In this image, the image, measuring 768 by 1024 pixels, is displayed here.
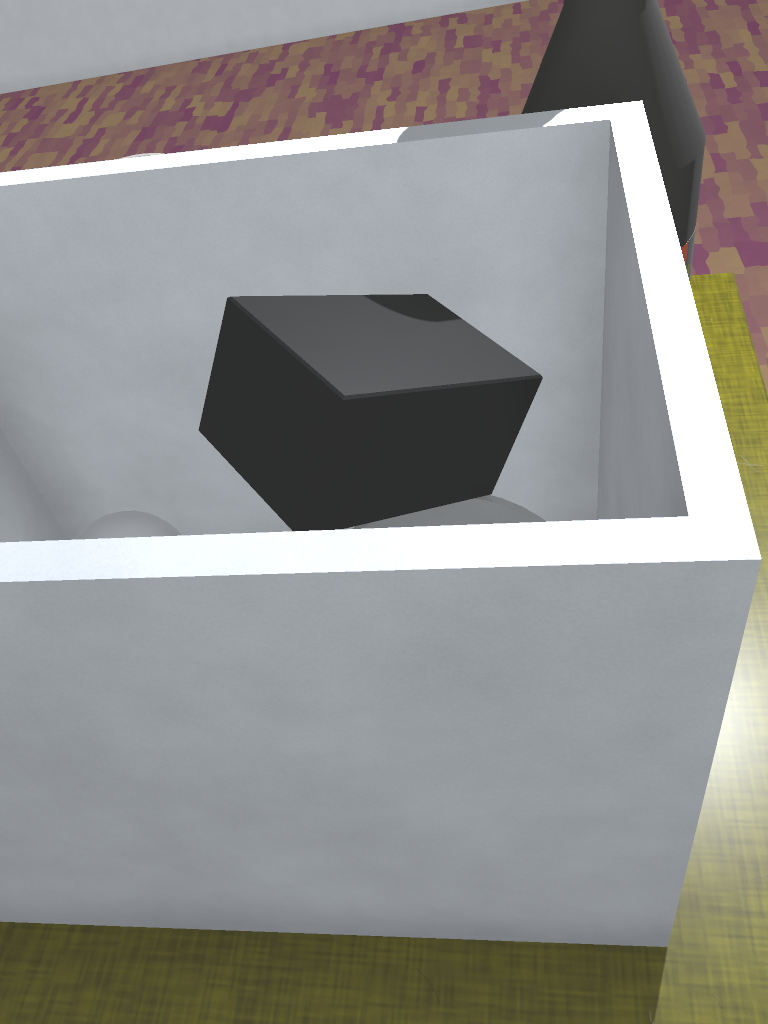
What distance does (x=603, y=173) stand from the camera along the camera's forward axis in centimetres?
31.0

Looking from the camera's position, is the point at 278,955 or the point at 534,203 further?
the point at 278,955

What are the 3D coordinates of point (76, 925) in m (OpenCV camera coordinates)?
(-0.124, 0.167, 0.364)

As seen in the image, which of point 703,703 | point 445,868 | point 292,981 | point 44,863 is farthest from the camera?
point 292,981

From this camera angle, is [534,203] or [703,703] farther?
[534,203]

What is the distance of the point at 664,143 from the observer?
1.077 ft

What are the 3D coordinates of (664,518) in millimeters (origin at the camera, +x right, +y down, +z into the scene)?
(55, 1, 177)

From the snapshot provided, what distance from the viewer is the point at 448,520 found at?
0.327 m

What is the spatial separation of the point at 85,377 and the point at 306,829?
0.226 meters

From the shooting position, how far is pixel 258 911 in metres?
0.334

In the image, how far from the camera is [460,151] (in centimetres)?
30.8

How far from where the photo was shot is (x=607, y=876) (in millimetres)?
283

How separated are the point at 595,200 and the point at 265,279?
0.418 ft

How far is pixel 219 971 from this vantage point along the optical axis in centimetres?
34.3

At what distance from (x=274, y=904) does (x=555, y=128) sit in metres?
0.289

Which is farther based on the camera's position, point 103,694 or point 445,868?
point 445,868

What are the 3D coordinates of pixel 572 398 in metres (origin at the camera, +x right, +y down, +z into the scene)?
(0.080, -0.048, 0.384)

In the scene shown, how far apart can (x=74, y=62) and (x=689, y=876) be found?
3.844 m

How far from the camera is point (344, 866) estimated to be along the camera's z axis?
0.967ft

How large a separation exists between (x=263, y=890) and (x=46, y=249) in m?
0.255

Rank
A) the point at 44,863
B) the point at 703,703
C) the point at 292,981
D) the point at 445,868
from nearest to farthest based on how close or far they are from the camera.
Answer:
1. the point at 703,703
2. the point at 445,868
3. the point at 44,863
4. the point at 292,981

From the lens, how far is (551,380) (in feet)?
1.238

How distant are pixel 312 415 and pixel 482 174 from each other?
124mm
